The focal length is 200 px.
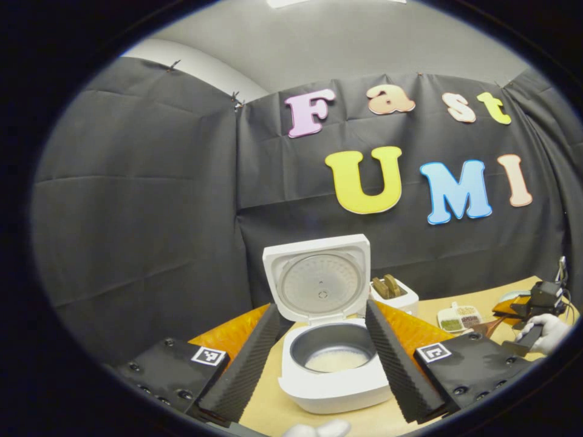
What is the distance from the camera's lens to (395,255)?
0.799 meters

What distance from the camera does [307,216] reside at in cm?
97.0

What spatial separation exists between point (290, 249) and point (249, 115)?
1.160m

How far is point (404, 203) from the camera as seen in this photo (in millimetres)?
776

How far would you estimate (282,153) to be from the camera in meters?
1.032

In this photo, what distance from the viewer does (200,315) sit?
750 mm

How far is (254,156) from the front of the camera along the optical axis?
1100mm

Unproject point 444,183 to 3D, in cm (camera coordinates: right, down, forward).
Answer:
(70.0, -19.1, 67.7)

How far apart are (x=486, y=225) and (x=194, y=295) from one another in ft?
4.792

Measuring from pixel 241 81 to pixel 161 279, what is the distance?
2.629 meters

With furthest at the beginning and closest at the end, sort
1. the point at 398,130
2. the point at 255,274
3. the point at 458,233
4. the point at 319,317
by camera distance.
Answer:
the point at 255,274, the point at 398,130, the point at 458,233, the point at 319,317

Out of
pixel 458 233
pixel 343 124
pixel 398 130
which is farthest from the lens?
pixel 343 124

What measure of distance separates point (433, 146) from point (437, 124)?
6.33 inches

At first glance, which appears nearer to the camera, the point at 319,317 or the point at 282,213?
the point at 319,317

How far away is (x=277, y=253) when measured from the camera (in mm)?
455

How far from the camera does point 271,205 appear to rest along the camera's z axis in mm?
1045

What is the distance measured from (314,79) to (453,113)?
2.167 meters

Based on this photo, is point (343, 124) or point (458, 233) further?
point (343, 124)

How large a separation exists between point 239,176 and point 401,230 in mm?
956

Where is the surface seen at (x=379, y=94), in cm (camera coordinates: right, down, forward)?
(45.0, -79.3, 78.2)

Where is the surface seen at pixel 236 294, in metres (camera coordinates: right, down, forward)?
(-0.321, 0.478, 0.983)

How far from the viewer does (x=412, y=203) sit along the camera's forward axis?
76.0 centimetres

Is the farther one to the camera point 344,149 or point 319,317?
point 344,149
